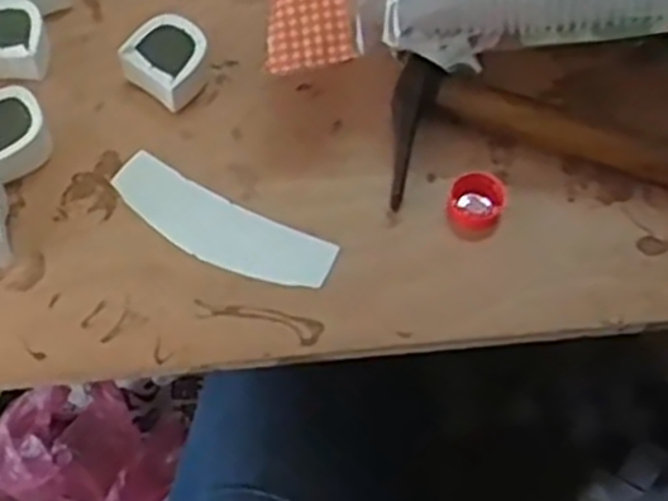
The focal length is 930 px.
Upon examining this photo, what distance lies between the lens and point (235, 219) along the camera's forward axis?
1.743 ft

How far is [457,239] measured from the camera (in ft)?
1.726

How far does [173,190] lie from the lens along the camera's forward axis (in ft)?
1.786

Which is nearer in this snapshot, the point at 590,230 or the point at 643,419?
the point at 590,230

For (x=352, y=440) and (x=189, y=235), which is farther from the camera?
(x=352, y=440)

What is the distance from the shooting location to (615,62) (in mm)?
573

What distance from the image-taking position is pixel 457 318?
506 mm

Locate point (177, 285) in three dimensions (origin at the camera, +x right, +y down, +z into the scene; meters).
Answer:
(-0.087, 0.019, 0.513)

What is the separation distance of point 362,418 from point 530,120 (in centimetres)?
72.2

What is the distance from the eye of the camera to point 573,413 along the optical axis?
46.14 inches

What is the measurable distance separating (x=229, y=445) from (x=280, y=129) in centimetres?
22.8

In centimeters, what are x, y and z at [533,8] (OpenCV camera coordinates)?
(10.4, -12.8, 50.3)

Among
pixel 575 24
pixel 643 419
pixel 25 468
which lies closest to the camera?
pixel 575 24

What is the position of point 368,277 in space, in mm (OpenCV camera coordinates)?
(19, 15, 515)

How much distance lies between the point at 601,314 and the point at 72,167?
1.034 feet

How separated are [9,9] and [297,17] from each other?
0.195m

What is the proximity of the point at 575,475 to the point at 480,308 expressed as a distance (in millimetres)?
741

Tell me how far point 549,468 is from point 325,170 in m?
0.761

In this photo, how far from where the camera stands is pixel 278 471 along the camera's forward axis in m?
0.621

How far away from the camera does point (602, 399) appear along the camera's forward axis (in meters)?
1.162

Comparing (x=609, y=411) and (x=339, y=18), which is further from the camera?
(x=609, y=411)

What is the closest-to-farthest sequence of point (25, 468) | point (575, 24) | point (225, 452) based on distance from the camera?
point (575, 24) < point (225, 452) < point (25, 468)

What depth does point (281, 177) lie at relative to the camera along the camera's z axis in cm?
54.5
